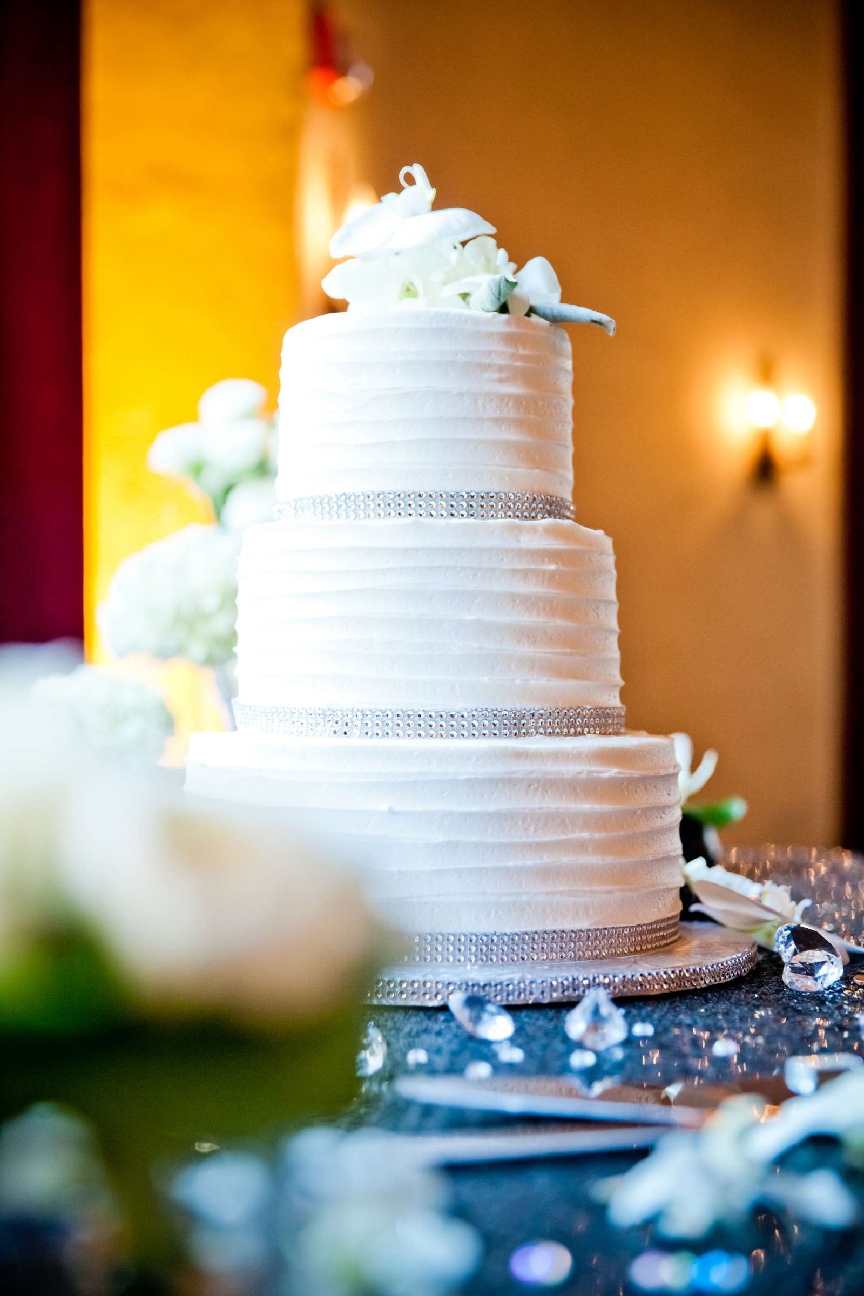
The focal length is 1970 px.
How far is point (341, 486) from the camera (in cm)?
108.6
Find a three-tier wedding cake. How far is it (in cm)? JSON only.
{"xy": [446, 613], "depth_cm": 103.8}
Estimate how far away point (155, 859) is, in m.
0.56
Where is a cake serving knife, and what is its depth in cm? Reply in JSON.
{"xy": [585, 1106], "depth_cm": 77.8}
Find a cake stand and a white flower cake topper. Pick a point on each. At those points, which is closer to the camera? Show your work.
Cake stand: at (574, 977), depth ≈ 96.5 cm
White flower cake topper: at (440, 261), depth ≈ 109.2 cm
Comparison: 96.5 < 109.2
Answer: cake stand
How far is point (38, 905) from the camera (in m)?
0.56
